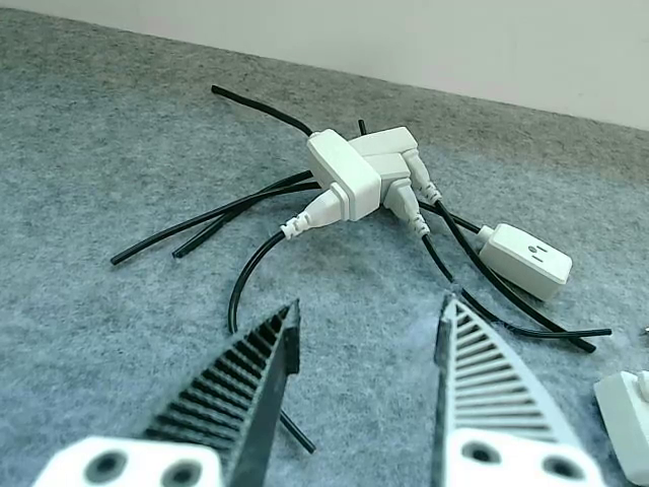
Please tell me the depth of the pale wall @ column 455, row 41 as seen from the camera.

About 40.6 cm.

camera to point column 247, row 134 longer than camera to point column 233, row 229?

Yes.

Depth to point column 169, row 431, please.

About 8.5 cm.

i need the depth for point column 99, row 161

About 27.3 cm.

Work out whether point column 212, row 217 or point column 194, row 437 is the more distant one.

Point column 212, row 217.

